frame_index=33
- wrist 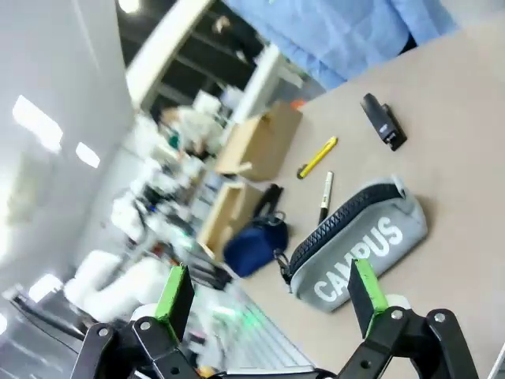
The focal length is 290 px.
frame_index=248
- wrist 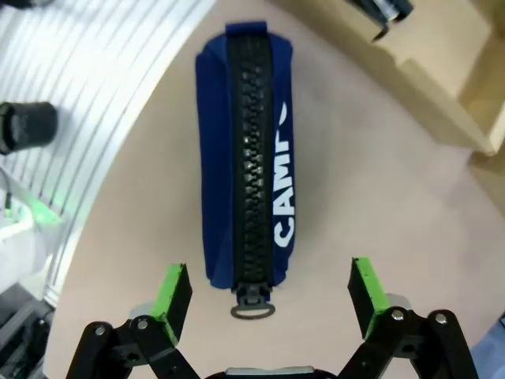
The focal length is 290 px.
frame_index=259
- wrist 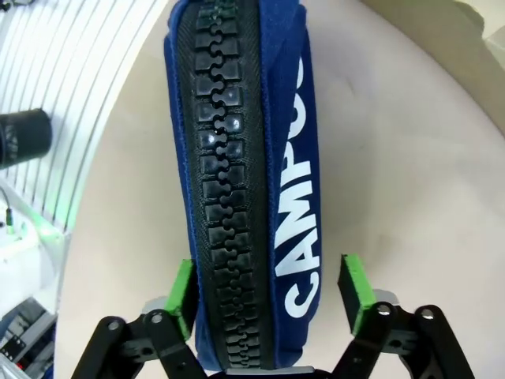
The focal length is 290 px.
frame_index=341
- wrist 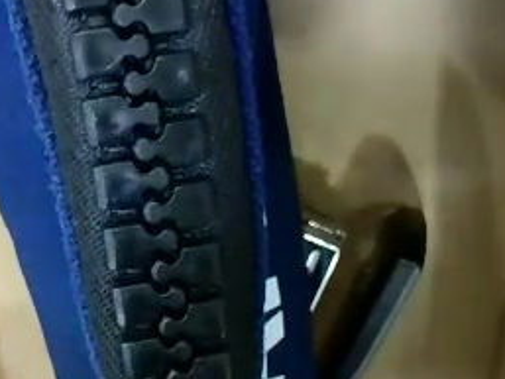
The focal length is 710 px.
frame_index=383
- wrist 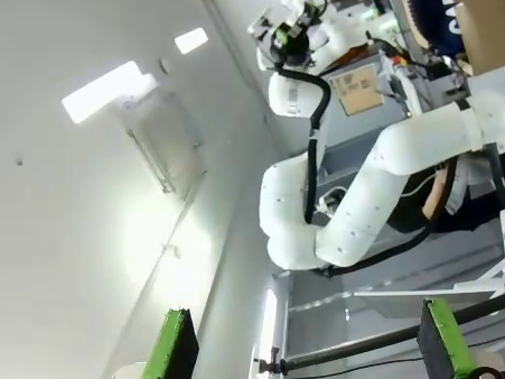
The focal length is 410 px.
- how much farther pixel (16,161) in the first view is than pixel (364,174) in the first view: 1.58 m.
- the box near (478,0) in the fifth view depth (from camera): 0.44 m.
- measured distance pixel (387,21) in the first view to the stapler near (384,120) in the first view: 0.29 m.
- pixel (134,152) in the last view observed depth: 2.77 m.
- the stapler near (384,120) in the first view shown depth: 0.41 m.
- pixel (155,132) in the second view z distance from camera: 0.26 m.
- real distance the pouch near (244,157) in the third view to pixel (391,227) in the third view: 0.13 m.
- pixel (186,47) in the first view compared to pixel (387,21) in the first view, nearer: Pixel (387,21) in the first view.
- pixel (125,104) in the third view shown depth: 0.18 m.
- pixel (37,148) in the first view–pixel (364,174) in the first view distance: 3.16 m.
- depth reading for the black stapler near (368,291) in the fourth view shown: 0.19 m.
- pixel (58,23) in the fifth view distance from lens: 2.42 m.
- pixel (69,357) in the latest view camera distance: 1.69 m.
